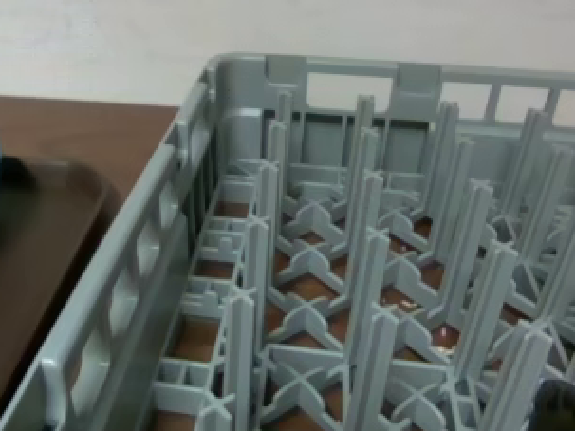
i need the depth for the point at (194, 179)
A: 0.241 m
B: 0.378 m
=> B
Which one's nearer, the point at (0, 289) or the point at (296, 33)?
A: the point at (0, 289)
B: the point at (296, 33)
=> A
How far back from the lens is the point at (109, 253)?
A: 0.126 m
B: 0.234 m
=> B
hey which is further back, the point at (370, 97) or the point at (407, 371)
A: the point at (370, 97)
B: the point at (407, 371)
=> A
how far away is the point at (399, 10) from the camera in this shot
A: 0.983 m
B: 0.556 m
=> B
What's the distance between the point at (0, 289) and the point at (370, 97)?
A: 0.441 m
B: 0.274 m
=> B
